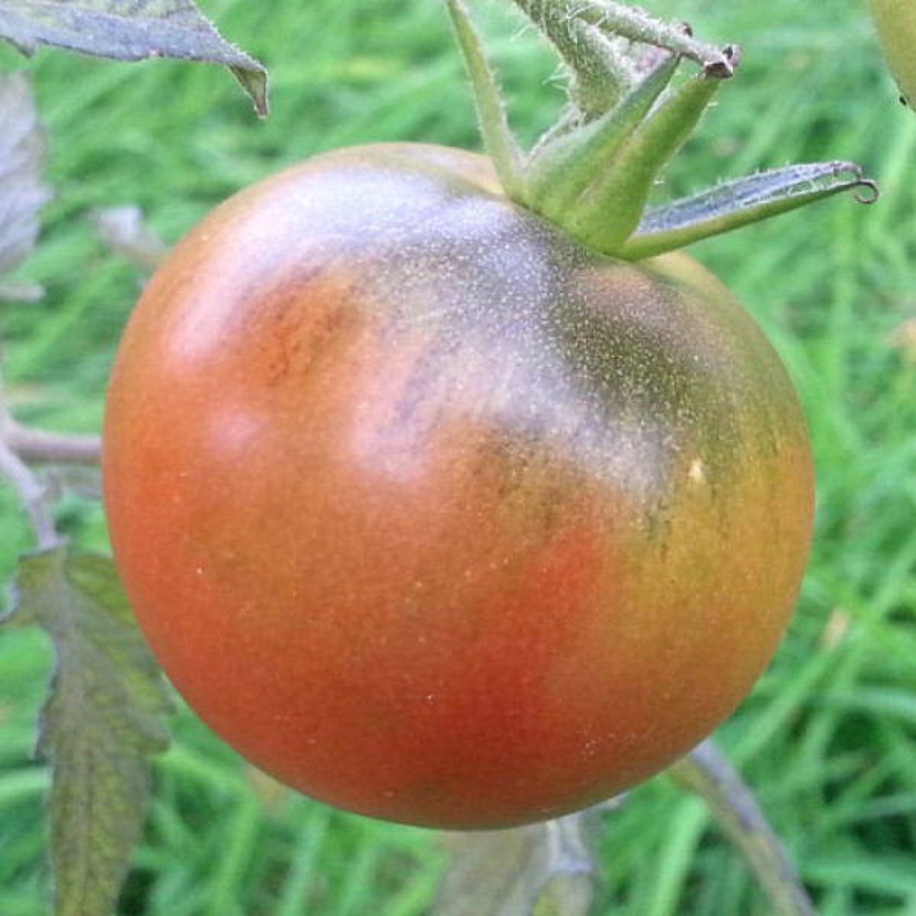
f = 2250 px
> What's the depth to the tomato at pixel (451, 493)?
~15 cm
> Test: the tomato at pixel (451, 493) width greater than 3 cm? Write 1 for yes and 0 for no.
1
